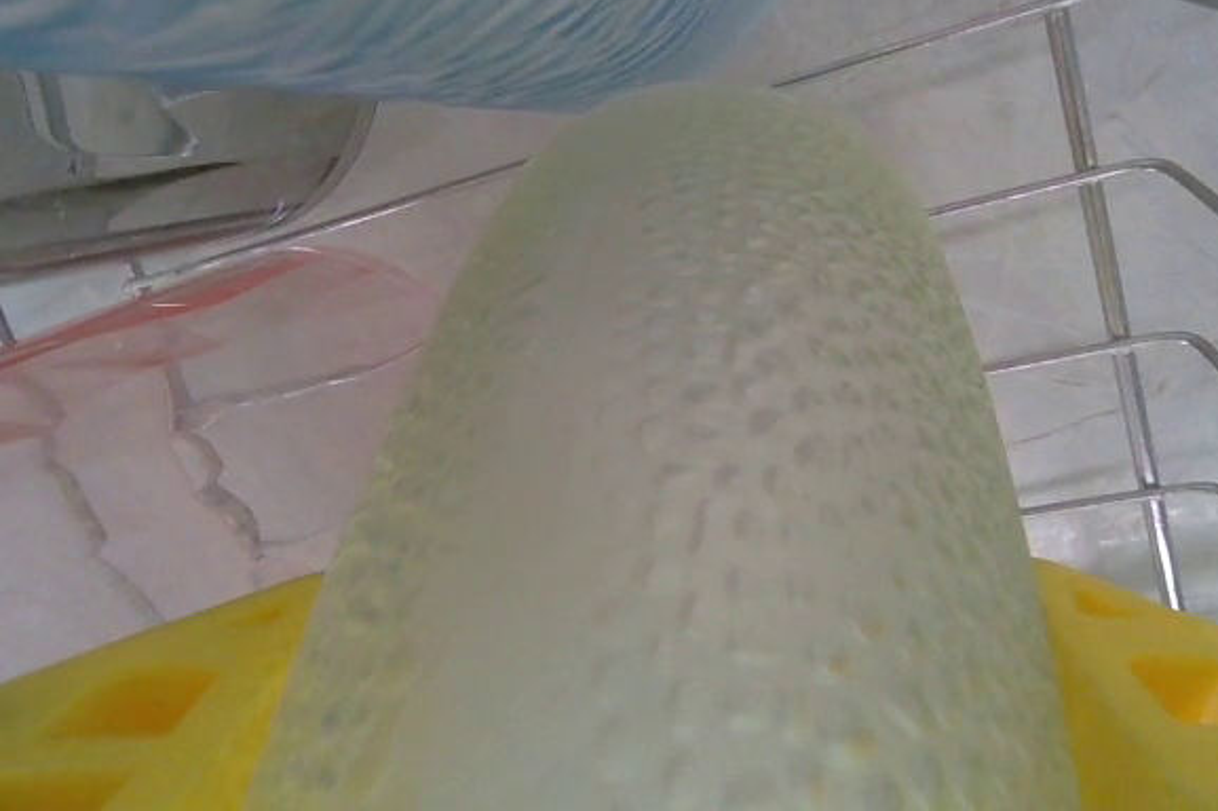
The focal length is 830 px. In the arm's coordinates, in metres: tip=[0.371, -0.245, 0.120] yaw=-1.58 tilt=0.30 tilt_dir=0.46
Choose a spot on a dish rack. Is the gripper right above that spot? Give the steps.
Dish rack: at (1124, 341)
Where the gripper would land: (727, 378)
Error right in the picture ~ 0.084 m
Error up in the picture ~ 0.011 m
Picture right, in the arm's axes = (cos(yaw), sin(yaw)) = (cos(-1.58), sin(-1.58)) = (-0.009, -1.000)
Picture up, in the arm's axes = (-sin(yaw), cos(yaw)) = (1.000, -0.009)
Move = error right * picture right + error up * picture up = 0.084 * (-0.009, -1.000) + 0.011 * (1.000, -0.009) = (0.010, -0.084) m
Target = tip + move = (0.371, -0.245) + (0.010, -0.084) = (0.381, -0.329) m
Length of the move = sqrt(0.010**2 + (-0.084)**2) = 0.085 m
Lined up (within 0.02 m)? 0.085 >= 0.02, so no
